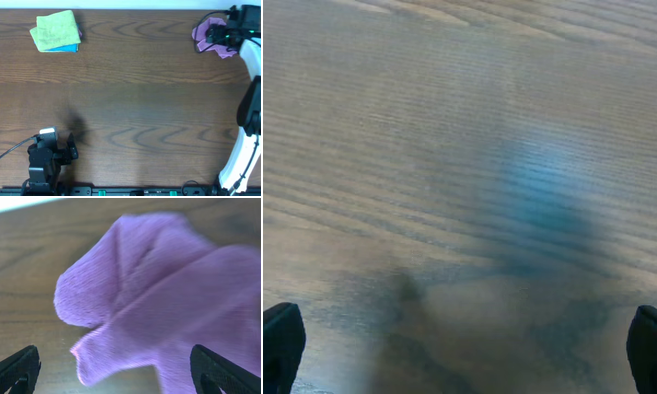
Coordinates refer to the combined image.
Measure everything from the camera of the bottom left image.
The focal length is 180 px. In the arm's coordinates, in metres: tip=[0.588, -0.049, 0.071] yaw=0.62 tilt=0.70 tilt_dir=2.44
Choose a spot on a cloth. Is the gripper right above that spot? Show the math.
Cloth: pixel (157, 307)
Where the gripper would land: (127, 351)
Offset right in the image: about 0.029 m
Offset up in the image: about 0.038 m
Image right, in the arm's axes = (cos(yaw), sin(yaw)) = (cos(0.62), sin(0.62)) = (0.814, 0.581)
Image up, in the arm's axes = (-sin(yaw), cos(yaw)) = (-0.581, 0.814)
Move = offset right * image right + offset up * image up = 0.029 * (0.814, 0.581) + 0.038 * (-0.581, 0.814) = (0.002, 0.048) m
Goal = tip + move = (0.588, -0.049) + (0.002, 0.048) = (0.590, -0.001) m
Length of the move = sqrt(0.002^2 + 0.048^2) = 0.048 m
Lined up (within 0.02 m)? 0.048 >= 0.02, so no
